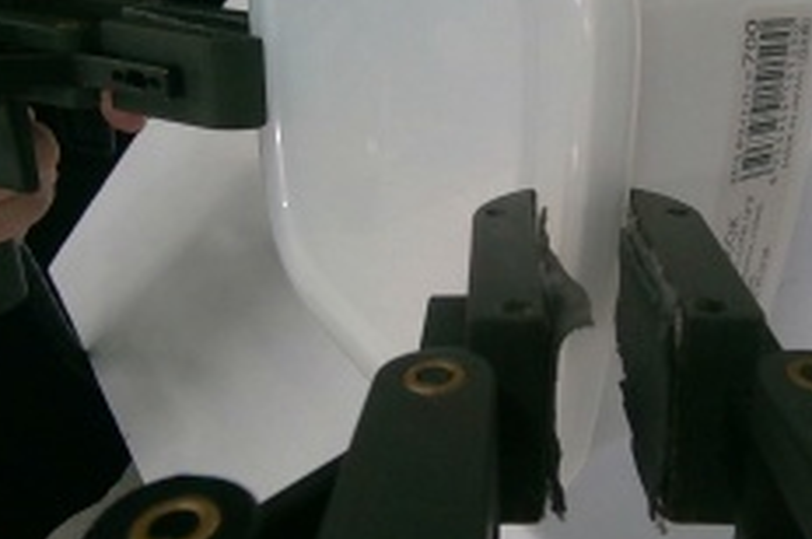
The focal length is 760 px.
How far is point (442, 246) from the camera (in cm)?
15.8
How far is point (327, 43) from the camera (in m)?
0.179
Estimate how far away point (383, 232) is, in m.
0.177
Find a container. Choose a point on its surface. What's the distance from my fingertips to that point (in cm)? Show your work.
Where the fingertips would meet: pixel (577, 257), depth ≈ 11.2 cm
Container: pixel (537, 12), depth ≈ 10.5 cm
Forward = object depth − fingertip depth = 10.5 − 11.2 = -0.7 cm
Right of the fingertips ≈ -0.6 cm
Down from the fingertips ≈ -3.4 cm
Straight-line distance = √(forward² + right² + down²) = √((-0.7)² + (-0.6)² + (-3.4)²) = 3.5 cm
